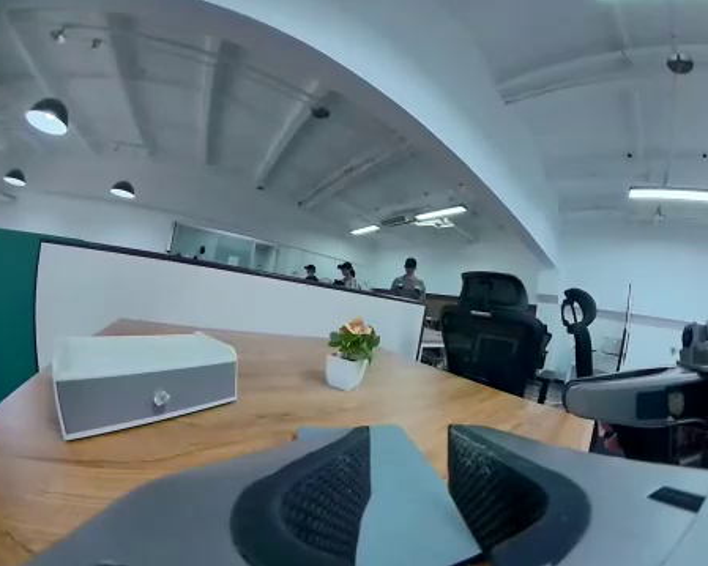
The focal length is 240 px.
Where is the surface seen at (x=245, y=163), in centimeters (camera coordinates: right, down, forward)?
(-235.1, -253.6, 483.4)

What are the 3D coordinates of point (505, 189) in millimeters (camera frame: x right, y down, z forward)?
(1501, -1011, 2084)

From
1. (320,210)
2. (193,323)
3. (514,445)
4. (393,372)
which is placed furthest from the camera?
(320,210)

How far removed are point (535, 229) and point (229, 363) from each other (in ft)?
11.483

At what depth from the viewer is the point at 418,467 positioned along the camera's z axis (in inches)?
8.54

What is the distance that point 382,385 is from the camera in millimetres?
529

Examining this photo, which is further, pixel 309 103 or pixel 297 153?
pixel 297 153

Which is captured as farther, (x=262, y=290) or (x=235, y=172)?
(x=235, y=172)

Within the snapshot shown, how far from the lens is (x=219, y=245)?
5241 millimetres

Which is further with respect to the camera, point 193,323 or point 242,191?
point 242,191

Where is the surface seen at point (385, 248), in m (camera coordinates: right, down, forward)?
(0.772, -0.883, 5.972)

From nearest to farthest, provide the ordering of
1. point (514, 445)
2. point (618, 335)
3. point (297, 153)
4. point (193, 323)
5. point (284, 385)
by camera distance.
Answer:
1. point (514, 445)
2. point (284, 385)
3. point (193, 323)
4. point (618, 335)
5. point (297, 153)

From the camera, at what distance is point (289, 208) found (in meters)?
5.783

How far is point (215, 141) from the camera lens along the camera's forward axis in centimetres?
414.5

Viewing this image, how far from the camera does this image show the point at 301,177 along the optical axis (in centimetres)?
522.1

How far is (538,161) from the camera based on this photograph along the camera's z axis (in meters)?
2.687

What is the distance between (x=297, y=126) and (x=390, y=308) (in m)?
3.558

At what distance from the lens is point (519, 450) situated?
0.059m

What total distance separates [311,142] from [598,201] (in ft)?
16.689

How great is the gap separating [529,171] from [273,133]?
13.112 ft

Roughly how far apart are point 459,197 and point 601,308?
10.777 feet

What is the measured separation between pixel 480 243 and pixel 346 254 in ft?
10.987

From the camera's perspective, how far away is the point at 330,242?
6195mm
